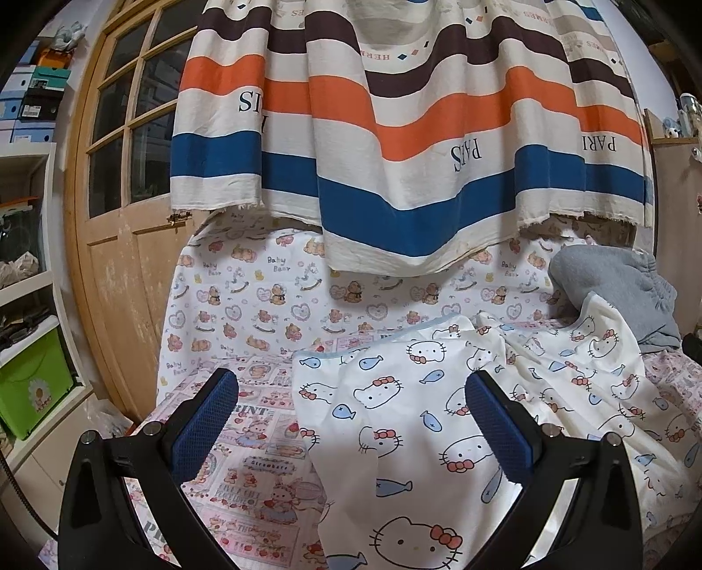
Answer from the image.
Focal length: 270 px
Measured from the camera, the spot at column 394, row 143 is 33.9 cm away.
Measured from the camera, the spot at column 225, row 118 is 29.9 cm away.
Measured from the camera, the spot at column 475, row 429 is 19.1 cm away.
